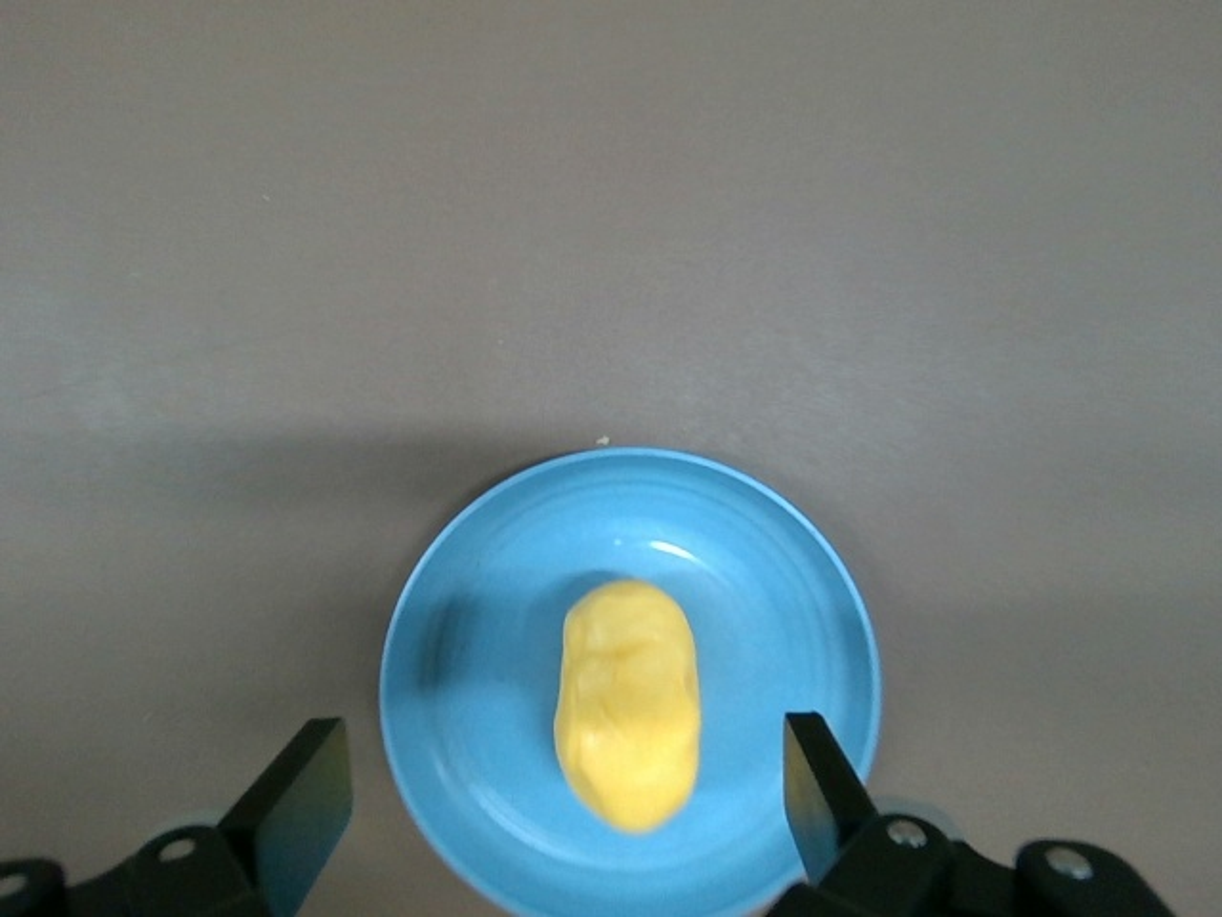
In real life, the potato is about 9 centimetres long.
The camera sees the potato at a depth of 25 centimetres.
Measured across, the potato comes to 5 centimetres.
